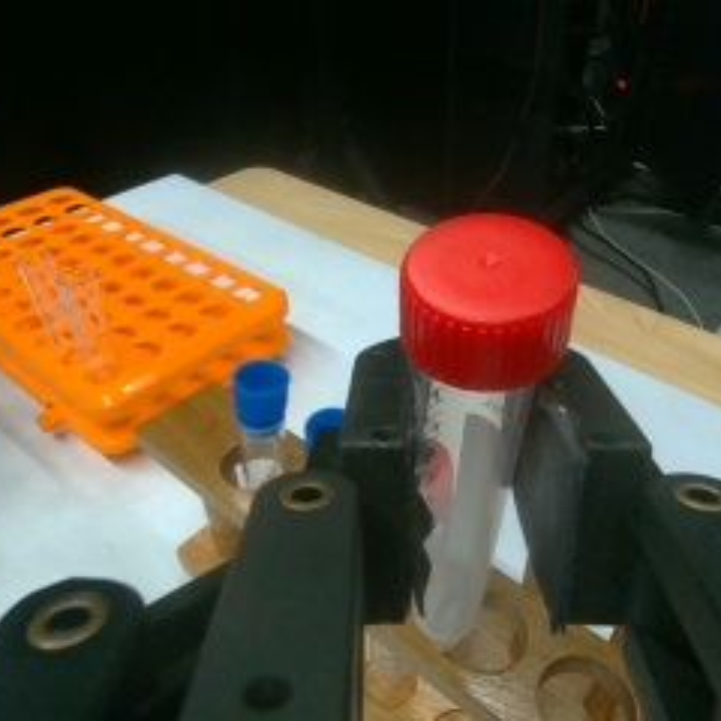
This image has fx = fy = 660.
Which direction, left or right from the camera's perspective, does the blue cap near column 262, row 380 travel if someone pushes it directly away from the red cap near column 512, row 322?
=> Left.
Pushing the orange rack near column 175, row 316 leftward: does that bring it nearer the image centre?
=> No.
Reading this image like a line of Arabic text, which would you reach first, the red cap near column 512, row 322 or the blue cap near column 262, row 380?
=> The red cap.
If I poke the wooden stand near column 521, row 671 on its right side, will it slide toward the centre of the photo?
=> Yes.
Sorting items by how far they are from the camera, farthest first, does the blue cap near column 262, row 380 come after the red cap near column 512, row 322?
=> No.
